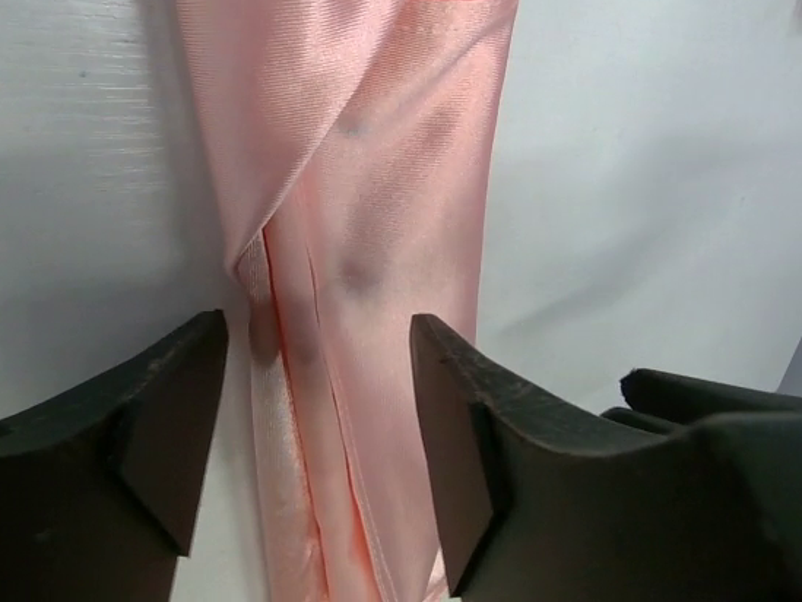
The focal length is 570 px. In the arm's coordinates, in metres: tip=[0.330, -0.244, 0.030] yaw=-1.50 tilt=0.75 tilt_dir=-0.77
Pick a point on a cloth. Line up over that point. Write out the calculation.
Cloth: at (345, 25)
Spot straight below the gripper: (307, 316)
Offset right in the picture ≈ 0.001 m
Offset up in the picture ≈ 0.072 m
Picture right, in the arm's axes = (cos(yaw), sin(yaw)) = (cos(-1.50), sin(-1.50)) = (0.071, -0.997)
Picture up, in the arm's axes = (-sin(yaw), cos(yaw)) = (0.997, 0.071)
Move = offset right · picture right + offset up · picture up = 0.001 · (0.071, -0.997) + 0.072 · (0.997, 0.071) = (0.072, 0.004) m
New position = tip + move = (0.330, -0.244) + (0.072, 0.004) = (0.402, -0.240) m
Distance to move = √(0.072² + 0.004²) = 0.072 m
Already lined up (within 0.02 m)? 0.072 ≥ 0.02, so no
